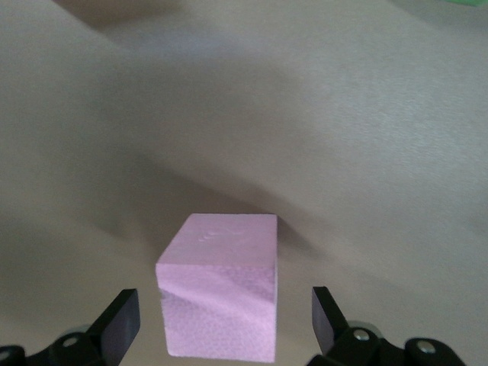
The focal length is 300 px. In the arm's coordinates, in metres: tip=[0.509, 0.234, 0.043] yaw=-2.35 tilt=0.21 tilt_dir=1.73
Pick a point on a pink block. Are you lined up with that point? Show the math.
Pink block: pixel (216, 271)
Spot straight below the gripper: (226, 291)
Offset right in the image: about -0.001 m
Offset up in the image: about 0.026 m
Image right, in the arm's axes = (cos(yaw), sin(yaw)) = (cos(-2.35), sin(-2.35)) = (-0.703, -0.711)
Image up, in the arm's axes = (-sin(yaw), cos(yaw)) = (0.711, -0.703)
Move = offset right * image right + offset up * image up = -0.001 * (-0.703, -0.711) + 0.026 * (0.711, -0.703) = (0.019, -0.018) m
Goal = tip + move = (0.509, 0.234) + (0.019, -0.018) = (0.528, 0.216) m
Distance to move = sqrt(0.019^2 + (-0.018)^2) = 0.026 m
Lined up (within 0.02 m)? 0.026 >= 0.02, so no
